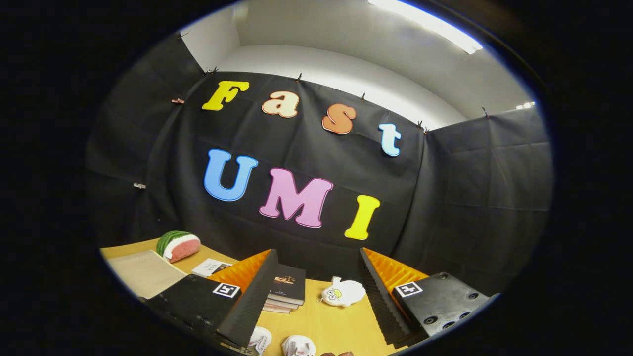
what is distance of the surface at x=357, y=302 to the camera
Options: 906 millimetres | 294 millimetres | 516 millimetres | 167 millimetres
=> 516 millimetres
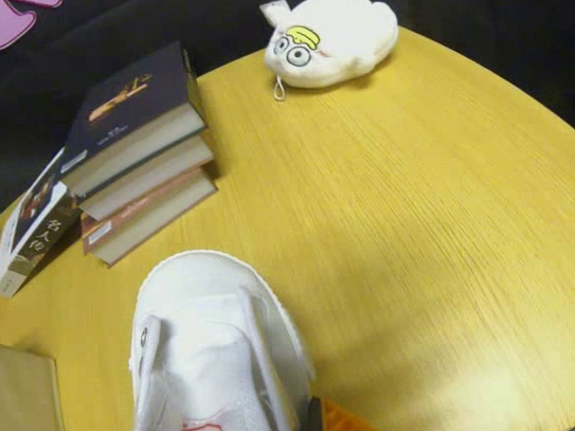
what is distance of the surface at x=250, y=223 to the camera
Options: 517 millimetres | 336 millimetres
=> 336 millimetres
